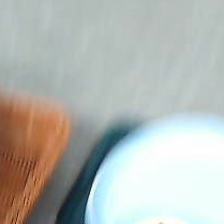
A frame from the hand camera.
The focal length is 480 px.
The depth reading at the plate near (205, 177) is 48 centimeters.
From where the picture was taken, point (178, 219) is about 46 centimeters away.
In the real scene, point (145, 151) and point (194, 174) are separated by 6 centimeters, point to point.
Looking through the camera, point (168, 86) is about 58 centimeters away.
